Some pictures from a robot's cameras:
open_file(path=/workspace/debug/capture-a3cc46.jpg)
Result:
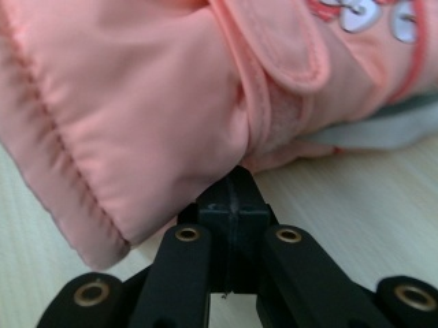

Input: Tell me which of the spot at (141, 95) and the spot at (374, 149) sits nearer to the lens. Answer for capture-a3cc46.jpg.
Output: the spot at (141, 95)
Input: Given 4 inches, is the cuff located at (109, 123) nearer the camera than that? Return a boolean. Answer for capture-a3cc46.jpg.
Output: true
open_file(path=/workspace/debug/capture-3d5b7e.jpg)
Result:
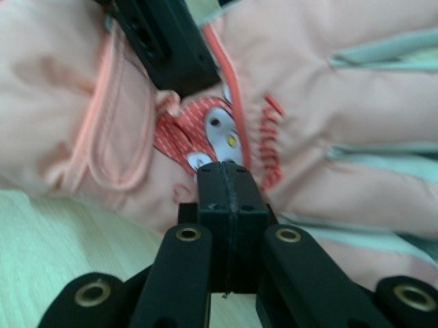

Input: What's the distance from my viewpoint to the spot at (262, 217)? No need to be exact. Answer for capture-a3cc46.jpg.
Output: approx. 3 inches
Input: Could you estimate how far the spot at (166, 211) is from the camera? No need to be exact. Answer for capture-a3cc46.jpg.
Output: approx. 3 inches
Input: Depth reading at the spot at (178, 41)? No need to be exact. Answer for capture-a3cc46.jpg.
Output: approx. 3 inches
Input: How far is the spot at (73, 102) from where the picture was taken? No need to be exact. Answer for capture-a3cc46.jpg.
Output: approx. 3 inches
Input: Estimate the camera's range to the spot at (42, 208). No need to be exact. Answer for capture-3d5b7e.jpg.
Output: approx. 6 inches
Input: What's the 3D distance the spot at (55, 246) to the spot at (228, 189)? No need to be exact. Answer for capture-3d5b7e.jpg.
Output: approx. 4 inches
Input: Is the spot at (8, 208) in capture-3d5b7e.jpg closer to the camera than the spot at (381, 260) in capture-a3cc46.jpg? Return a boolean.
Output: false
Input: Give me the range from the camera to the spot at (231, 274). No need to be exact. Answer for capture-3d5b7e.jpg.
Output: approx. 3 inches
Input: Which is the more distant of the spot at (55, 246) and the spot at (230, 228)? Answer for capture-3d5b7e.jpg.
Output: the spot at (55, 246)
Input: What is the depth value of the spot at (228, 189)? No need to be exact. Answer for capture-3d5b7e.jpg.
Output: approx. 3 inches
